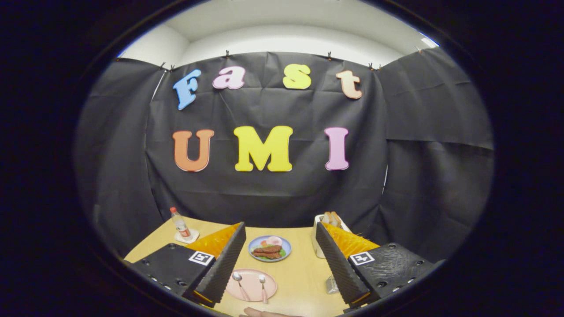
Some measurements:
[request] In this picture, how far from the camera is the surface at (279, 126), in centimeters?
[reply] Its depth is about 86.1 centimeters.
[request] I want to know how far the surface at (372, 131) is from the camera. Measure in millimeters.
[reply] Somewhere near 898 millimeters.
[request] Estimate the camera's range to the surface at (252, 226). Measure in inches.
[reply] Looks like 33.6 inches.
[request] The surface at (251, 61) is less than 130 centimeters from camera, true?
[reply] Yes
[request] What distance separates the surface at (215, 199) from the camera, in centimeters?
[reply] Its depth is about 82.1 centimeters.
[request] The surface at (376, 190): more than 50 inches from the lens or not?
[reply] No
